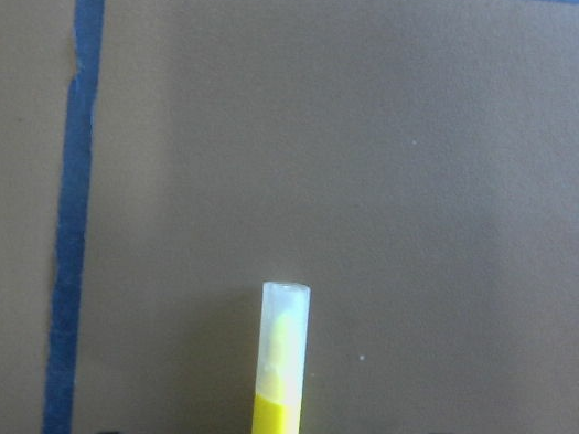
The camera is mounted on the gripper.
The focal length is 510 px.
With the gripper opened to 4 centimetres, will the translucent cap fit between the fingers? yes
From end to end, how long is the translucent cap? Give it in centimetres. Roughly is fine. Don't use digits. four centimetres
What's the z-distance of the translucent cap from the camera? Give it in centimetres. Roughly is fine. Don't use digits. seventeen centimetres
